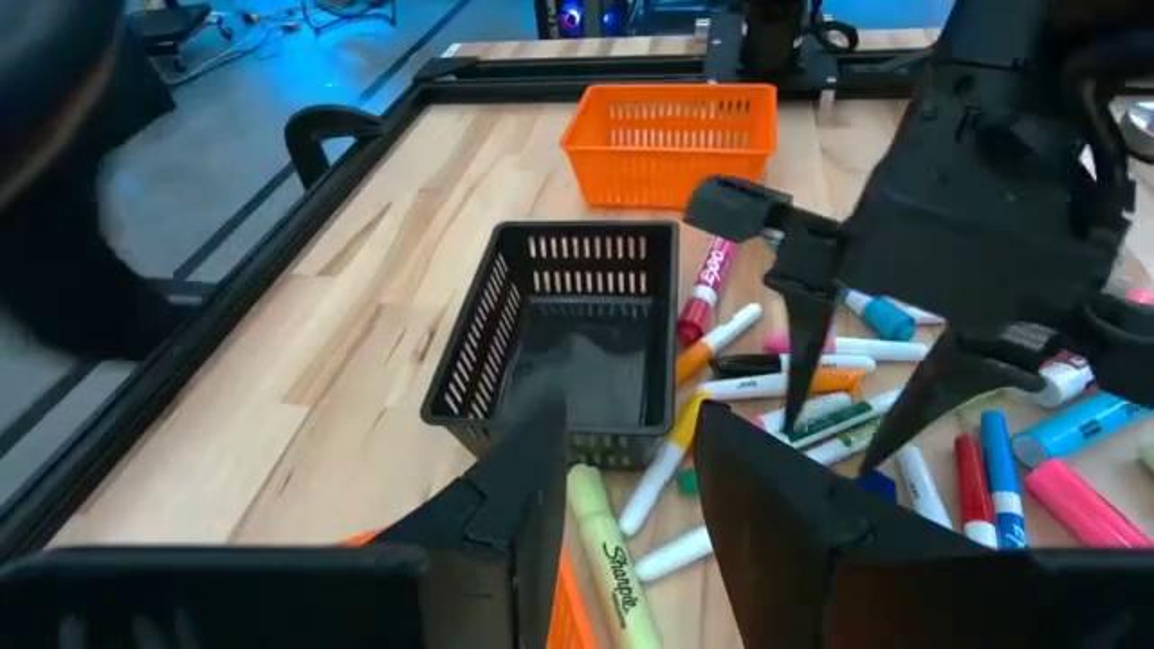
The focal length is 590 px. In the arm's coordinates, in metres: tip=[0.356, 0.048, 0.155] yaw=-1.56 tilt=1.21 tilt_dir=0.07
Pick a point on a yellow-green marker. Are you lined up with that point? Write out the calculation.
Yellow-green marker: at (606, 559)
Where the gripper would land if lowered vertically: below the picture
Gap right in the picture ≈ -0.021 m
Gap up in the picture ≈ 0.053 m
Picture right, in the arm's axes = (cos(yaw), sin(yaw)) = (cos(-1.56), sin(-1.56)) = (0.011, -1.000)
Picture up, in the arm's axes = (-sin(yaw), cos(yaw)) = (1.000, 0.011)
Move = gap right × picture right + gap up × picture up = -0.021 × (0.011, -1.000) + 0.053 × (1.000, 0.011) = (0.053, 0.022) m
Goal = tip + move = (0.356, 0.048) + (0.053, 0.022) = (0.409, 0.070) m
Length of the move = √(0.053² + 0.022²) = 0.057 m
Lined up (within 0.02 m)? 0.057 ≥ 0.02, so no
